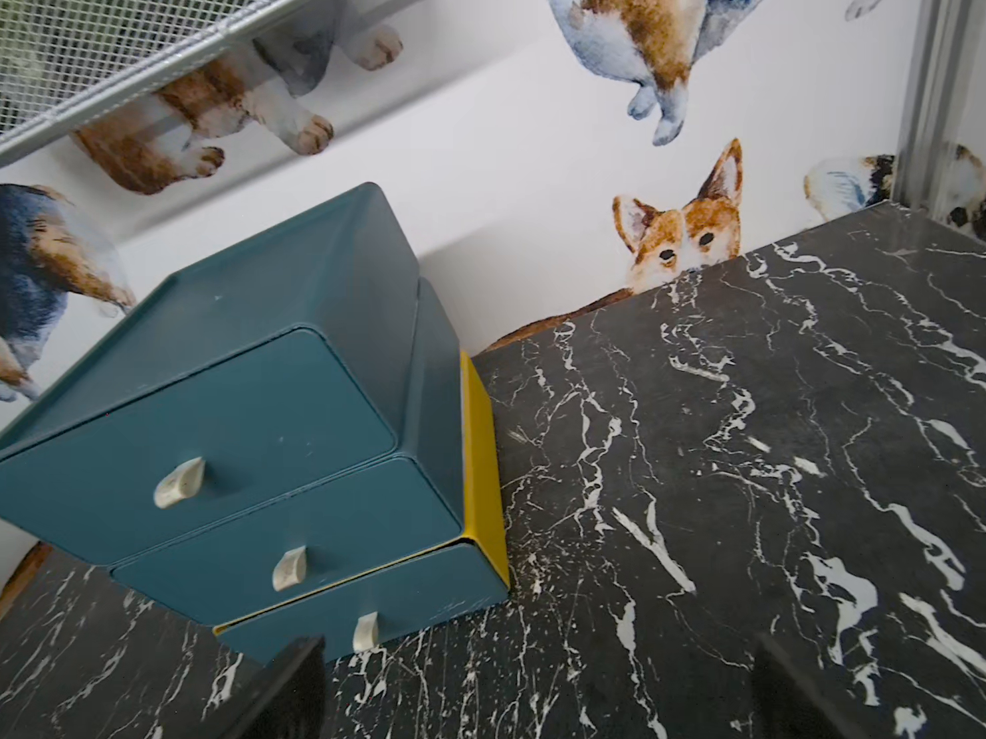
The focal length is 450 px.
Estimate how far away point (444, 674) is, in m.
0.300
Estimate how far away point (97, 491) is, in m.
0.216
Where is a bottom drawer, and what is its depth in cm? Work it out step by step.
Location: (446, 582)
Opposite edges: (244, 653), (492, 567)
Span in pixels = √((492 - 244)² + (653 - 567)²) = 262 px
Actual span ≈ 18.7 cm
Depth = focal length · actual span / span in pixels = 450 · 18.7 / 262 = 32.1 cm
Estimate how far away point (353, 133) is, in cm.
43.8
